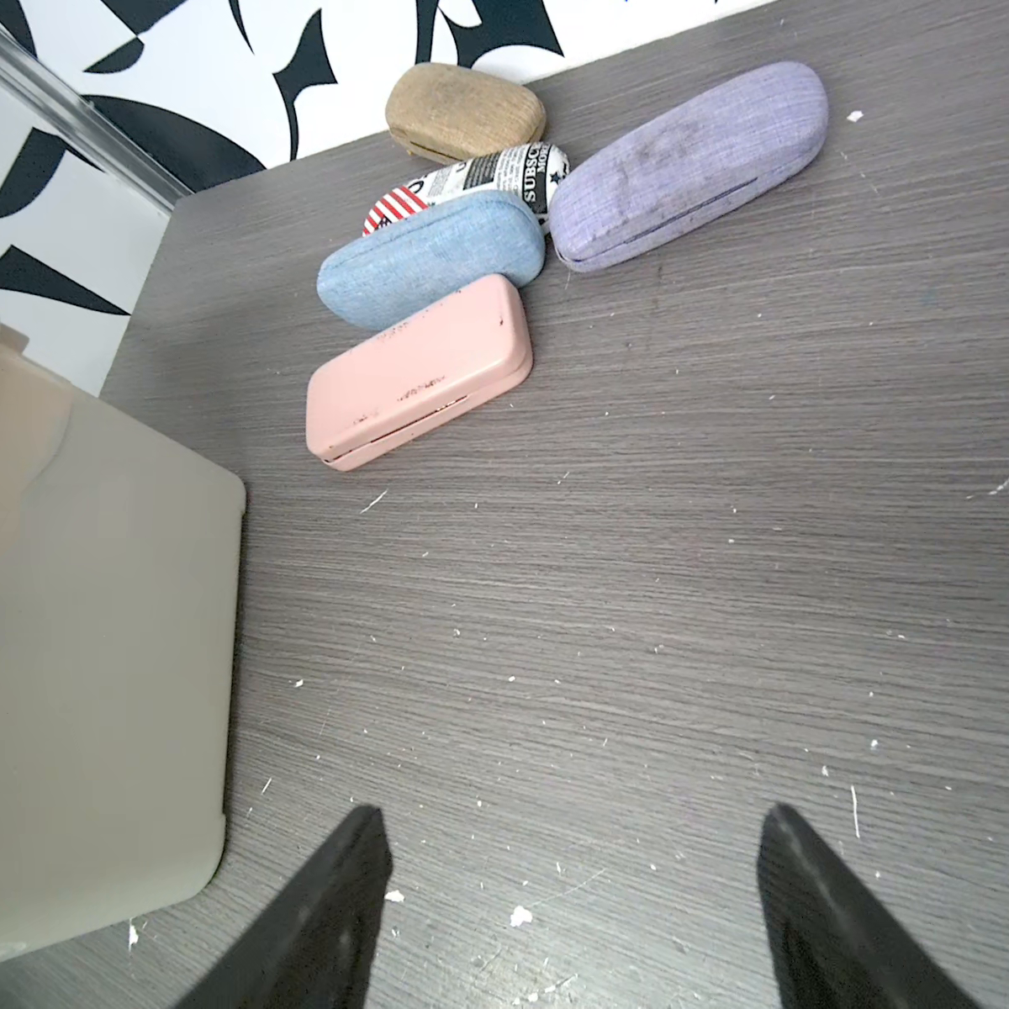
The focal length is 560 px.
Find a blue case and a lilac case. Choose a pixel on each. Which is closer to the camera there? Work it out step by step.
Blue case: at (394, 271), depth: about 36.1 cm
Lilac case: at (708, 155), depth: about 29.9 cm
Depths: 29.9 < 36.1
Answer: lilac case
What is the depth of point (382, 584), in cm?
35.5
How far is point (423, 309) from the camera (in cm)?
36.6
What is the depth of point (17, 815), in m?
0.250
